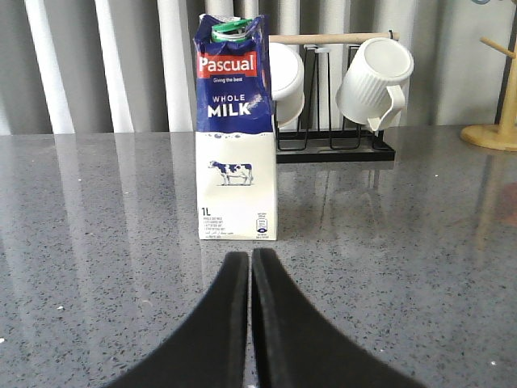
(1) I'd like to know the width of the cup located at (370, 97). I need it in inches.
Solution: ~3 inches.
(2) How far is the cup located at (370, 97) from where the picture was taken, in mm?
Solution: ~534 millimetres.
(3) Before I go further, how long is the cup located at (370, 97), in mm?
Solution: ~118 millimetres.
